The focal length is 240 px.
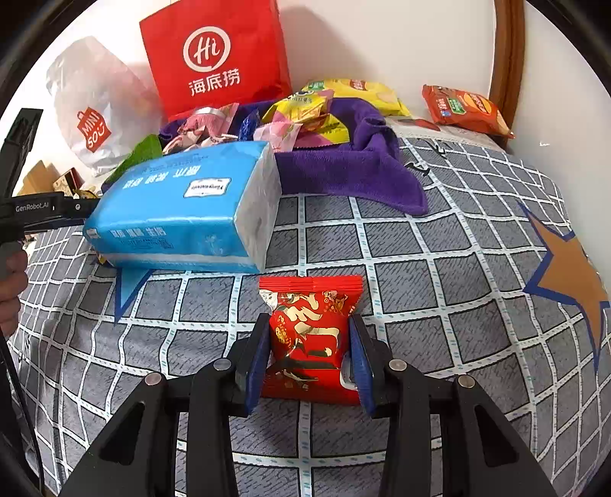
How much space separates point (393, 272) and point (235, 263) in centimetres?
9.9

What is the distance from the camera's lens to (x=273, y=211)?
17.6 centimetres

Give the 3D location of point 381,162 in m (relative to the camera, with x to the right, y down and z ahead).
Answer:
(0.056, -0.076, 0.167)

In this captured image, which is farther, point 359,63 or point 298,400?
point 359,63

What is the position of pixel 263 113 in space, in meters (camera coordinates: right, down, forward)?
(-0.072, -0.229, 0.313)

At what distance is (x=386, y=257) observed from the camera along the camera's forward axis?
15.1 centimetres

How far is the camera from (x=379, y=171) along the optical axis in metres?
0.171

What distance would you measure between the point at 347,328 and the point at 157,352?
11.8cm

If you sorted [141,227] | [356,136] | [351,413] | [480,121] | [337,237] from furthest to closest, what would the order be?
1. [480,121]
2. [356,136]
3. [337,237]
4. [141,227]
5. [351,413]

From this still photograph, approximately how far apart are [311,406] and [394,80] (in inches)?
20.84

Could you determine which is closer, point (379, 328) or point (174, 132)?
point (379, 328)

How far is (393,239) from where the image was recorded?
0.160m

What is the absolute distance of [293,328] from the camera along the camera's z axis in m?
0.101

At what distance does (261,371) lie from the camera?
0.085 m

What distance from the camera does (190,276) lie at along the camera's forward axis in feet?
0.510

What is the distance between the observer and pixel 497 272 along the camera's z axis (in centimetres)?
13.2

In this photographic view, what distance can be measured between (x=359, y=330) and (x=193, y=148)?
0.917 ft
